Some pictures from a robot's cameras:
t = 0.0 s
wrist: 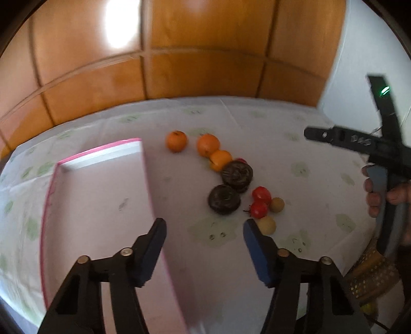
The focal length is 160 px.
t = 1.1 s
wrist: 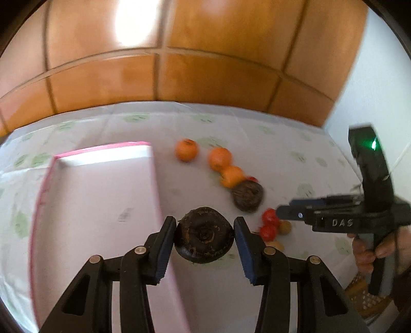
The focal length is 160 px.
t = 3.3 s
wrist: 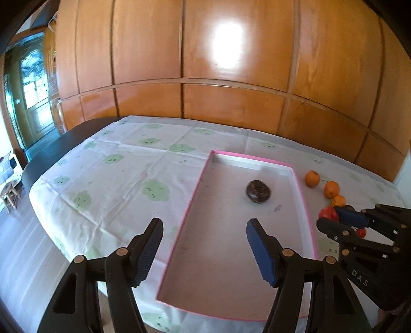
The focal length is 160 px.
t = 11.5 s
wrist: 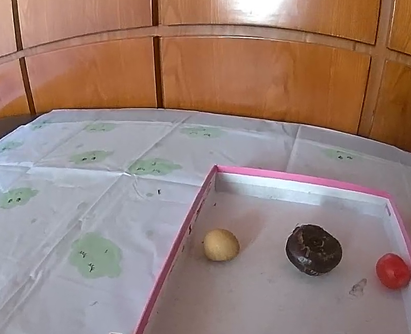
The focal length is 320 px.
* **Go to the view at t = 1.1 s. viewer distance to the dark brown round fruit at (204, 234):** 4.0 inches
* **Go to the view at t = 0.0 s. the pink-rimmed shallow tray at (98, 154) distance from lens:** 10.1 inches
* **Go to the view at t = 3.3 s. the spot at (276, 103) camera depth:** 18.3 inches
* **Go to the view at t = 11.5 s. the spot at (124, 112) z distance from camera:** 24.0 inches
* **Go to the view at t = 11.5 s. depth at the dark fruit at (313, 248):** 8.8 inches
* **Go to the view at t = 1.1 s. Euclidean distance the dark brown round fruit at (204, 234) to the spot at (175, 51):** 17.7 inches
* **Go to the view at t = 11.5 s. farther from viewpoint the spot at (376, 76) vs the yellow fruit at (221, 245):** the spot at (376, 76)
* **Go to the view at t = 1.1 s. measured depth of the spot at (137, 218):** 7.9 inches
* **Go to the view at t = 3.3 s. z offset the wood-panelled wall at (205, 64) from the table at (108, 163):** 3.6 inches
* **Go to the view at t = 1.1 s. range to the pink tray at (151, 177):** 9.8 inches
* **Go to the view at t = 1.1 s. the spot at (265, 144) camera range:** 15.0 inches
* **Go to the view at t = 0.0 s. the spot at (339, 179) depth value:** 12.3 inches
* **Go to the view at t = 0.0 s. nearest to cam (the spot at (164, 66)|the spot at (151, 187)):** the spot at (151, 187)
